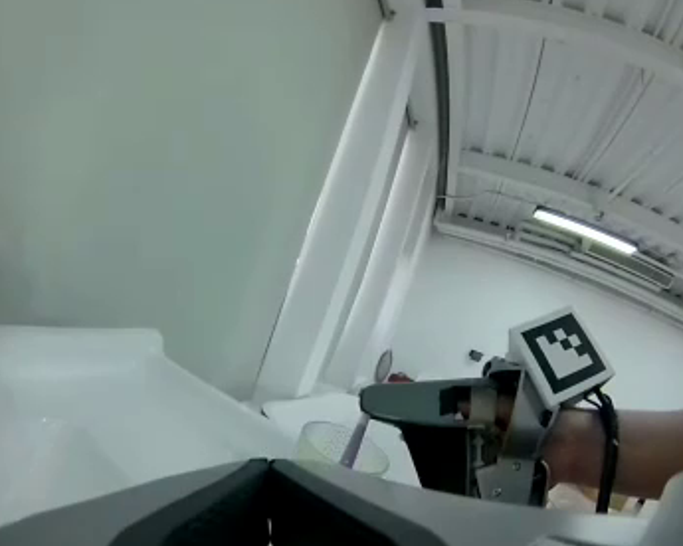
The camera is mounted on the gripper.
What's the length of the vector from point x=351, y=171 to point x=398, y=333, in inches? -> Estimated: 119.1 in.
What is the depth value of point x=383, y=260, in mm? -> The depth is 2279 mm.
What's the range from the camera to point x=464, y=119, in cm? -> About 253.7 cm.
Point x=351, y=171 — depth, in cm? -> About 131.2 cm.
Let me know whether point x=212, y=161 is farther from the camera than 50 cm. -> Yep
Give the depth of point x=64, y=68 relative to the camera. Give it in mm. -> That's 293 mm.
